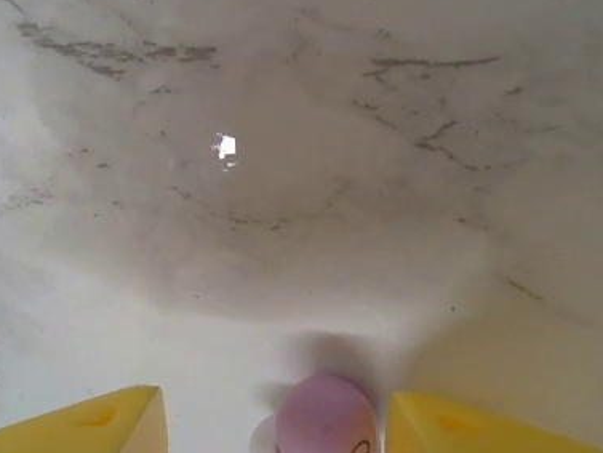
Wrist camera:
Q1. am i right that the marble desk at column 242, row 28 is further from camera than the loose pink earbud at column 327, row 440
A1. no

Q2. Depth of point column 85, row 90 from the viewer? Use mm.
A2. about 84 mm

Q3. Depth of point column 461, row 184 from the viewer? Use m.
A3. about 0.074 m

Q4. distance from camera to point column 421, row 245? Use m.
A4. about 0.081 m

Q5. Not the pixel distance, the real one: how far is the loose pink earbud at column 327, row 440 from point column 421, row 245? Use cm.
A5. about 3.5 cm

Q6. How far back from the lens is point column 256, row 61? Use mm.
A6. about 73 mm

